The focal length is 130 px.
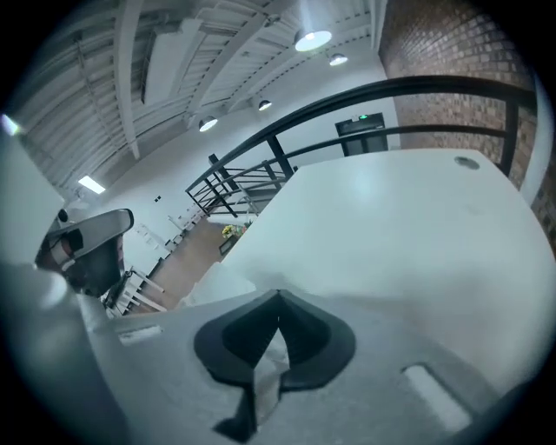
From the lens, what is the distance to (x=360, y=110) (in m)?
3.529

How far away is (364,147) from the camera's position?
4.800m

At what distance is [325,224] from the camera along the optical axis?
0.692 feet

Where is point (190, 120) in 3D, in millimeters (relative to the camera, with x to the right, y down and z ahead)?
(-2597, -3001, 2827)

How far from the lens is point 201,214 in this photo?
389.0cm

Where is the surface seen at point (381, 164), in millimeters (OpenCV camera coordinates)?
(244, -139, 252)

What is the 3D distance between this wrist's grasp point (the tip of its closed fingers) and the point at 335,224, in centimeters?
14.3

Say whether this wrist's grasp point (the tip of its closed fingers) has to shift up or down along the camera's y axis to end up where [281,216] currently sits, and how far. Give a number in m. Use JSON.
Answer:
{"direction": "up", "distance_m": 0.066}

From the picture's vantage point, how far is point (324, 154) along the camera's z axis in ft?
17.848

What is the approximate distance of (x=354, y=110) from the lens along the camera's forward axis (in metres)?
3.632

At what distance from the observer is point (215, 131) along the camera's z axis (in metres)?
3.973

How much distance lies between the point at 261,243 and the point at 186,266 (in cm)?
262.9

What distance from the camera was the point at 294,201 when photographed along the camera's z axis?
31.2cm

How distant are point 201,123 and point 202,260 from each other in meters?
3.144

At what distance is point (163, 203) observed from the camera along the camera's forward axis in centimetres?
313.6

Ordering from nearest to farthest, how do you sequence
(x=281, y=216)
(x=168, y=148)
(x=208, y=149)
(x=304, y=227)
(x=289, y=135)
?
(x=304, y=227)
(x=281, y=216)
(x=168, y=148)
(x=208, y=149)
(x=289, y=135)

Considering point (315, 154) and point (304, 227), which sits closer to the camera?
point (304, 227)

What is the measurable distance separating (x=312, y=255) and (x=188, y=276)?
2.367 meters

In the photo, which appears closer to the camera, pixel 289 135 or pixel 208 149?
pixel 208 149

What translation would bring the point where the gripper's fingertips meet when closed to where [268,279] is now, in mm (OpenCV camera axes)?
(-8, 29, 75)

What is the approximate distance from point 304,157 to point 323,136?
4.182 feet

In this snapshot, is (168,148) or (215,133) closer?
(168,148)

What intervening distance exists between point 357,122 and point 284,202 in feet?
21.174

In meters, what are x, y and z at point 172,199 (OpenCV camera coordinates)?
(-3.237, -0.707, 3.306)

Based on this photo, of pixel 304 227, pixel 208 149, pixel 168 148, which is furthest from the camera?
pixel 208 149

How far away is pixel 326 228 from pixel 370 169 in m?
0.203

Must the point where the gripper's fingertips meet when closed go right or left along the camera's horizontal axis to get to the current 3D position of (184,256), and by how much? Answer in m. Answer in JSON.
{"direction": "left", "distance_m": 2.047}
